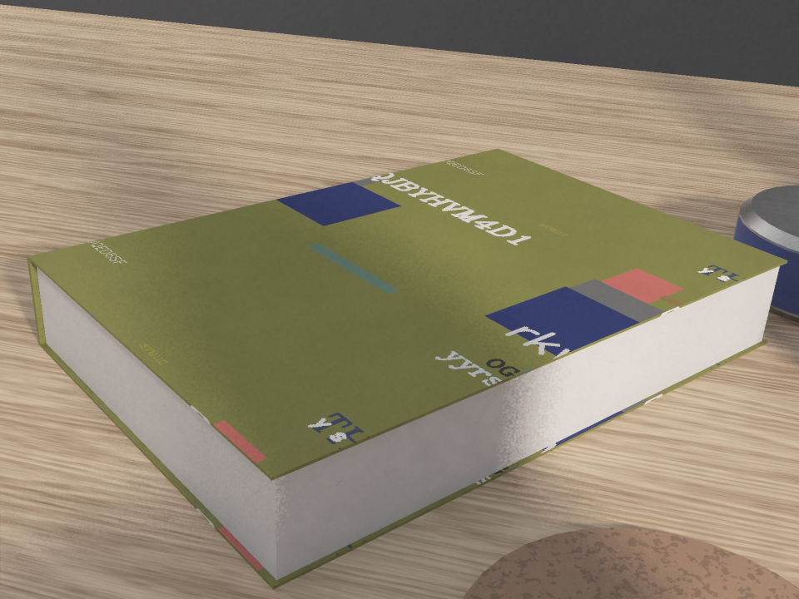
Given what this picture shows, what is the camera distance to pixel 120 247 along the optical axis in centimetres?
35.4

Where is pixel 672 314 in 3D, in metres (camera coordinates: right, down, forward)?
(0.092, 0.005, 0.335)

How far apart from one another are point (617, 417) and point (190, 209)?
0.244 meters

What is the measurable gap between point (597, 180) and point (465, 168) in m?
0.127

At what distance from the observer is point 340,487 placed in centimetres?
25.9

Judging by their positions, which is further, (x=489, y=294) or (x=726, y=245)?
(x=726, y=245)

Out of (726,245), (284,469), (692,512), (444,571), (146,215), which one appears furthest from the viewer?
(146,215)

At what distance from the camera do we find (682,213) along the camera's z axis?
509 mm

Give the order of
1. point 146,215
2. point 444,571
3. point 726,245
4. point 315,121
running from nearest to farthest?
point 444,571 → point 726,245 → point 146,215 → point 315,121

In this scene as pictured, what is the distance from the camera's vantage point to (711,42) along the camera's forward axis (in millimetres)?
2840

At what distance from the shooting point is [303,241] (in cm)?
36.6

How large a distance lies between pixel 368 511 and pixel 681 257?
0.548ft

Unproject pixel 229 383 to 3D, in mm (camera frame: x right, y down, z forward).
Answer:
(-47, 23, 276)

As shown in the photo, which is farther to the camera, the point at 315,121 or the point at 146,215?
the point at 315,121

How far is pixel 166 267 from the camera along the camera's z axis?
13.42 inches

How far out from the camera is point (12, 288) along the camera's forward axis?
1.310 ft

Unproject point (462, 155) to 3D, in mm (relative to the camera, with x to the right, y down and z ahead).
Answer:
(36, -84, 576)

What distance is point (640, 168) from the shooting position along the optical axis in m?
0.570

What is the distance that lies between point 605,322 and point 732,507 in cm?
6.8

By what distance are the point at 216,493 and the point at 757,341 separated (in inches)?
8.75

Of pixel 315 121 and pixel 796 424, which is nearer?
pixel 796 424

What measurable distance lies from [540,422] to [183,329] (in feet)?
0.372

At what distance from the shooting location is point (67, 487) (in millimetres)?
288
